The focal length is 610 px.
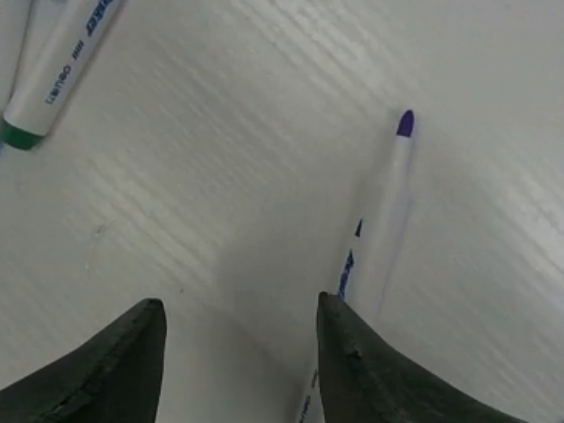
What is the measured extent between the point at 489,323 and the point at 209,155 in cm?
9.2

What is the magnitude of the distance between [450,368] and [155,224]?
0.311 feet

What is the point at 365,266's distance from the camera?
0.173m

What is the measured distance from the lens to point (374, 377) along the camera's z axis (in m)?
0.092

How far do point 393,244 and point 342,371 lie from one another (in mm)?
72

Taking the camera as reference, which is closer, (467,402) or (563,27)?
(467,402)

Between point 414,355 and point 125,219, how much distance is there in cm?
9.3

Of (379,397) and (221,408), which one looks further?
(221,408)

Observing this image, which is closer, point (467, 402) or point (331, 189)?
point (467, 402)

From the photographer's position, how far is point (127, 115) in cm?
17.7

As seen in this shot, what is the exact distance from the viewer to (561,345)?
0.170 metres

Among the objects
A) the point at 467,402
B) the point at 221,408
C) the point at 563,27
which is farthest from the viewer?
the point at 221,408

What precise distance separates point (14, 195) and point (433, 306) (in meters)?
0.128

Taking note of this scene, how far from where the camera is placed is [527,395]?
172 mm

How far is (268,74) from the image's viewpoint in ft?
0.561

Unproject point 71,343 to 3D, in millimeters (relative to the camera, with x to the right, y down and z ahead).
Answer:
(-65, 41, 186)

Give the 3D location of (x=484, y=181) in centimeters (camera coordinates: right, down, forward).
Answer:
(5.5, -0.8, 16.8)

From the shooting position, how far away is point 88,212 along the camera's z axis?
0.593 ft

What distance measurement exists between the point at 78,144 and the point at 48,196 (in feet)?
0.061

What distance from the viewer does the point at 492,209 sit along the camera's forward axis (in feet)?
0.552

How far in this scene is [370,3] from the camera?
166mm

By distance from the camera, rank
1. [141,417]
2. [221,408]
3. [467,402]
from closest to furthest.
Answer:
[467,402]
[141,417]
[221,408]

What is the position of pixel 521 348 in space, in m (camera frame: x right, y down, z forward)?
(0.067, 0.038, 0.171)
